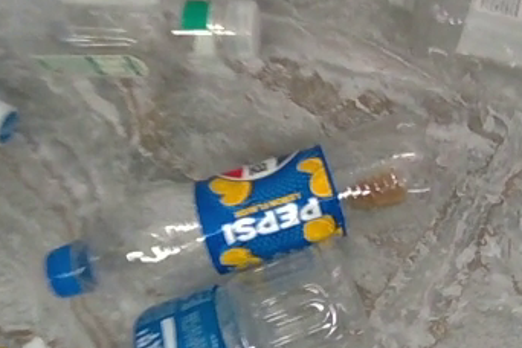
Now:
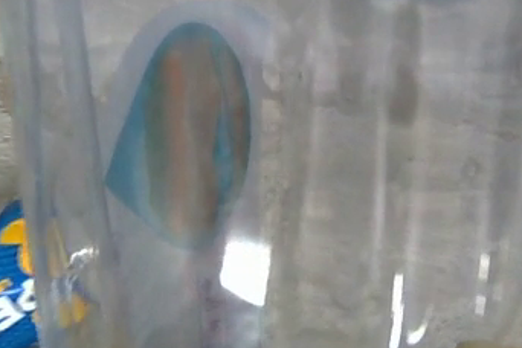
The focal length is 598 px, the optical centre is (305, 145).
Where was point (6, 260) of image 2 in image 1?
[300, 181]
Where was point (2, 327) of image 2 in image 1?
[284, 226]
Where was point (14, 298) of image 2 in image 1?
[299, 207]
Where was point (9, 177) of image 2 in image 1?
[284, 143]
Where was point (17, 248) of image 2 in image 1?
[309, 175]
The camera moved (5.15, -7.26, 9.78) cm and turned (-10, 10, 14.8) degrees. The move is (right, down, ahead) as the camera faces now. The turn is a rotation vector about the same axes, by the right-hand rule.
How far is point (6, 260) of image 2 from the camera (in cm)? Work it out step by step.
Same point in image 1: (300, 181)
Lens distortion: small
With the camera's turn undone = (300, 181) rotated by (10, -10, -14.8) degrees = (191, 91)
Disparity in x = 191 - 6 = 185 px
Pixels from centre = 191 - 305 = -114 px
Depth = (focal length · move right - pixels from centre · move ahead) / disparity = (598 · 5.15 - (-114) · 9.78) / 185 = (3079.7 - (-1114.92)) / 185 = 4194.62 / 185 = 22.7 cm
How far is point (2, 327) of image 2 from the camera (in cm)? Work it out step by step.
Same point in image 1: (284, 226)
Lens distortion: small
With the camera's turn undone = (284, 226) rotated by (10, -10, -14.8) degrees = (188, 139)
Disparity in y = 139 - 327 = -188 px
Pixels from centre = 139 - 145 = -6 px
Depth = (focal length · move down - pixels from centre · move ahead) / disparity = (598 · (-7.26) - (-6) · 9.78) / (-188) = (-4341.48 - (-58.68)) / (-188) = -4282.8 / (-188) = 22.8 cm
